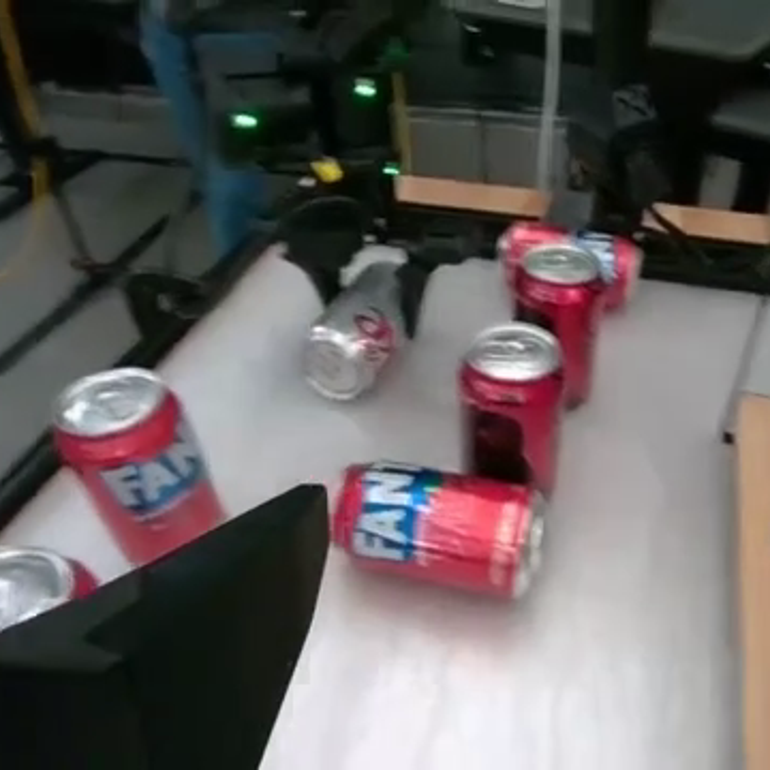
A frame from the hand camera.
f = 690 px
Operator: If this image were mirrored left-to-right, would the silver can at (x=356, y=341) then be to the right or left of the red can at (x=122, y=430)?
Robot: left
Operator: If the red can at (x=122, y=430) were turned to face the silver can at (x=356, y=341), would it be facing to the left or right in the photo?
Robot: right
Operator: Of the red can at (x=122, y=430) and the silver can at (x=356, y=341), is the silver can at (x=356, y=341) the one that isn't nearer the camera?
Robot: yes
